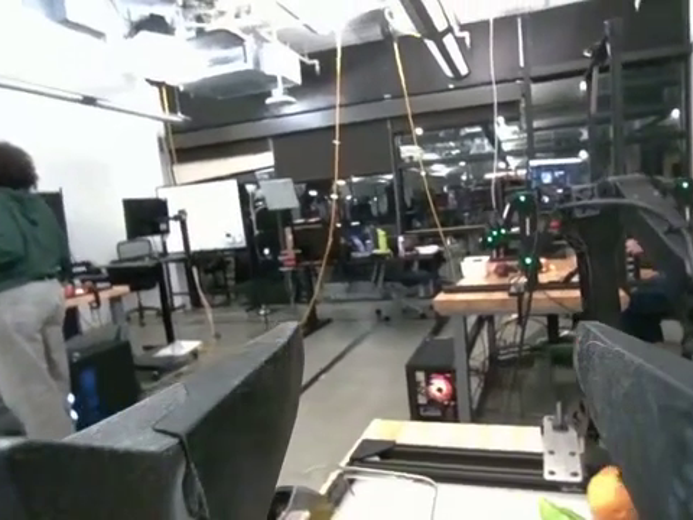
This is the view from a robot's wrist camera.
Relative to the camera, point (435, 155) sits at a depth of 16.3 ft.
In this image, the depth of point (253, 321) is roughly 17.5 ft.
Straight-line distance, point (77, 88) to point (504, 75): 13.6 ft.
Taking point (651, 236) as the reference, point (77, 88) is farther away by 13.7 ft.
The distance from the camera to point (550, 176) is 10.8 ft.
